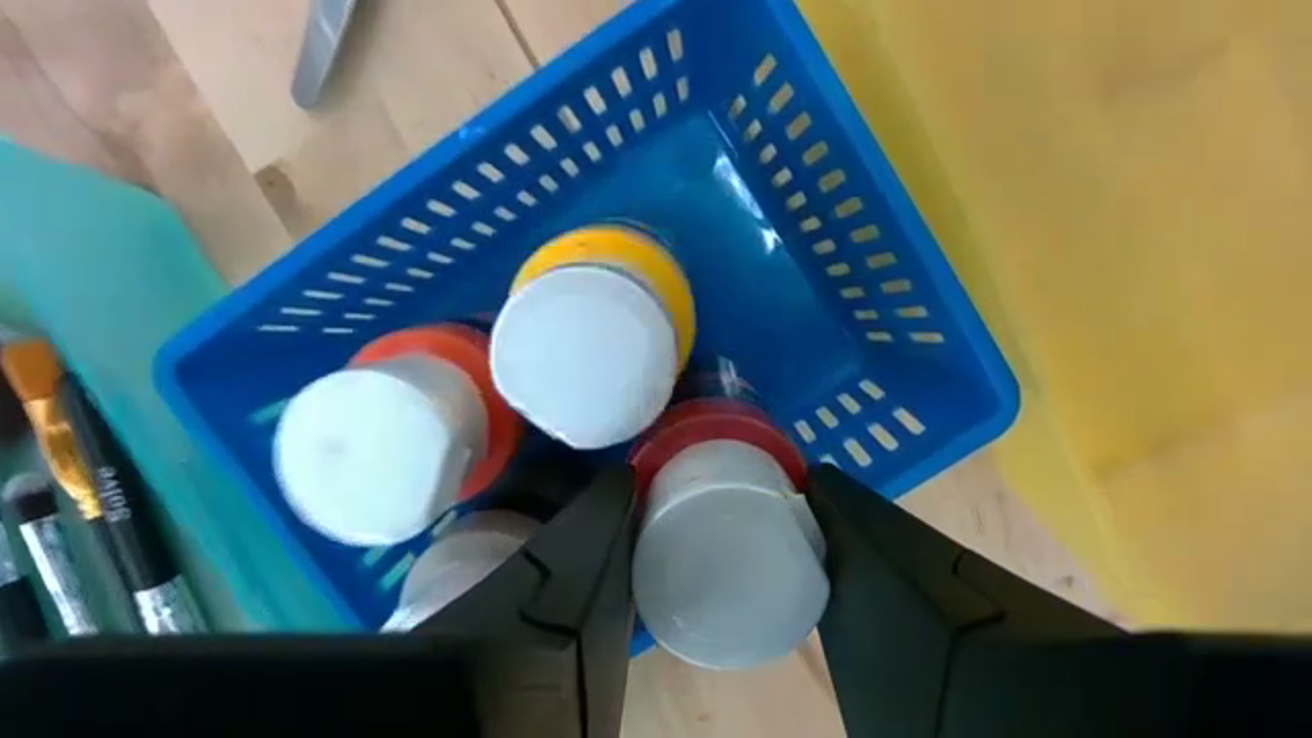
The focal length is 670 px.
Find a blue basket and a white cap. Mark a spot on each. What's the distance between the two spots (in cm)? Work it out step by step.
Blue basket: at (685, 130), depth ≈ 18.3 cm
White cap: at (585, 345), depth ≈ 9.4 cm
Difference across the image ≈ 6.6 cm
Depth difference = 18.3 − 9.4 = 8.9 cm
Straight-line distance = √(difference across the image² + depth difference²) = √(6.6² + 8.9²) = 11.1 cm
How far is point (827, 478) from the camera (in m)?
0.098
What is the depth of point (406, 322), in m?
0.193
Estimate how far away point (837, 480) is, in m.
0.099
